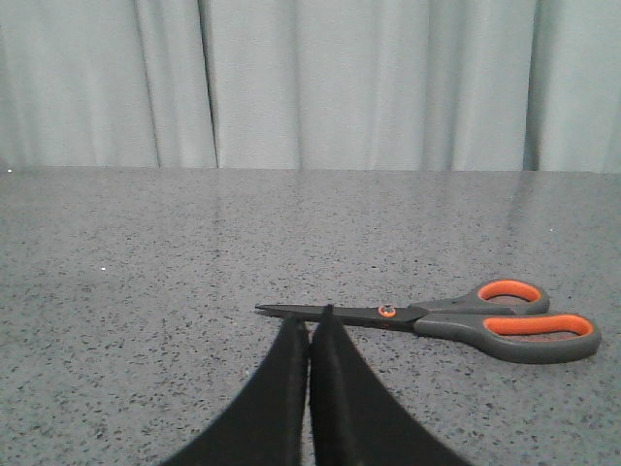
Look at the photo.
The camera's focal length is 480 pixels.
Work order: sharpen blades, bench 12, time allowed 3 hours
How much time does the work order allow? 3 hours
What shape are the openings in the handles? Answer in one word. Oval
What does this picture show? It shows a pair of grey and orange scissors lying on a speckled grey surface in front of a pale backdrop.
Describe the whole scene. A pair of scissors with grey and orange handles and dark blades lies closed on a speckled grey surface. A pale, curtain-like backdrop with vertical folds stands behind it. A dark, blurry pointed shape, probably part of the gripper, rises from the bottom edge.
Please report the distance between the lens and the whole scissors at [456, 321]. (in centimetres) 28.0 cm.
